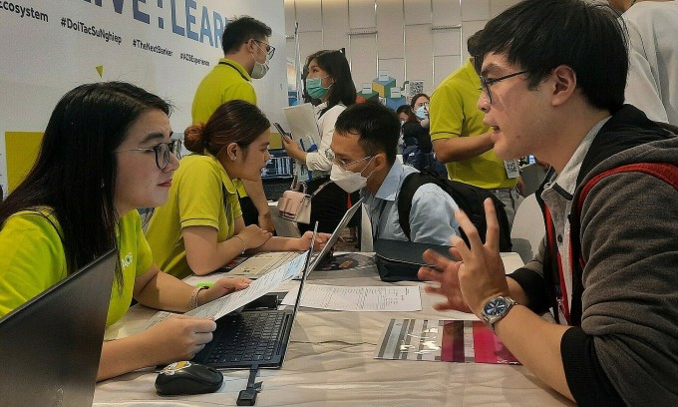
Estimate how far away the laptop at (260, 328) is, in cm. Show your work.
Edges: (192, 360), (305, 269)
Actual span: about 30.3 cm
Span in pixels = sqrt((305 - 192)^2 + (360 - 269)^2) = 145 px
Focal length: about 610 px
Distance = focal length * actual span / span in pixels = 610 * 30.3 / 145 = 127.5 cm
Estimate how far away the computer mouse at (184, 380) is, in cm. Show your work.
Edges: (155, 379), (223, 377)
Actual span: about 11.5 cm
Span in pixels = sqrt((223 - 155)^2 + (379 - 377)^2) = 68 px
Distance = focal length * actual span / span in pixels = 610 * 11.5 / 68 = 103.2 cm
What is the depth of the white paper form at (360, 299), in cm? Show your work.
Edges: (284, 297), (421, 299)
Actual span: about 36.7 cm
Span in pixels = sqrt((421 - 284)^2 + (299 - 297)^2) = 137 px
Distance = focal length * actual span / span in pixels = 610 * 36.7 / 137 = 163.4 cm
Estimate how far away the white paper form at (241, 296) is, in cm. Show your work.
Edges: (146, 329), (305, 263)
Actual span: about 36.4 cm
Span in pixels = sqrt((305 - 146)^2 + (329 - 263)^2) = 172 px
Distance = focal length * actual span / span in pixels = 610 * 36.4 / 172 = 129.1 cm
